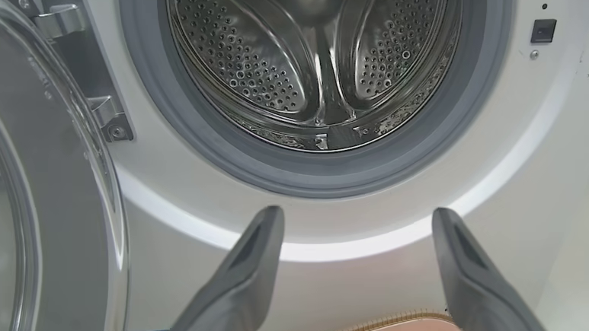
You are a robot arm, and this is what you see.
Out of point (183, 151) and the drum seen at (312, 18), which is closer in?

point (183, 151)

Distance from point (476, 97) to the drum seen at (312, 18)?

approx. 394mm

I want to know how far point (476, 97) is from the camera.

approx. 337mm

I'm checking: point (274, 63) further than 1000mm from the camera? Write 1 for yes and 0 for no.

0

Which has the lower depth value, point (308, 111) or point (322, 250)?

point (322, 250)

Distance between point (114, 111) and point (322, 250) please

approx. 241mm

